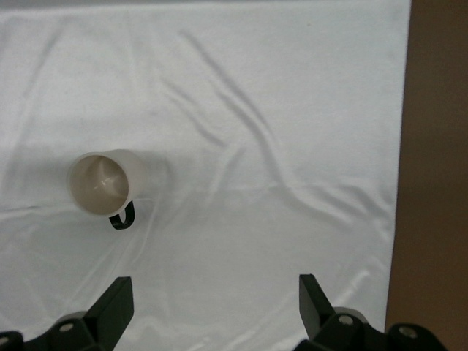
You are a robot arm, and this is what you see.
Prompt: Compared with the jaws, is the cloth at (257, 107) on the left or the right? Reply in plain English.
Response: Horizontally, the cloth is offset from the gripper to the right.

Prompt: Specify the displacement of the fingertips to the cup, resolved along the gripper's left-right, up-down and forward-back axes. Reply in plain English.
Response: The TCP reaches the cup after a tool-frame translation of 21.0 cm to the left, 1.5 cm up and 32.4 cm forward.

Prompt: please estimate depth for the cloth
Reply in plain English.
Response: The camera is separated from the cloth by 45.5 cm.

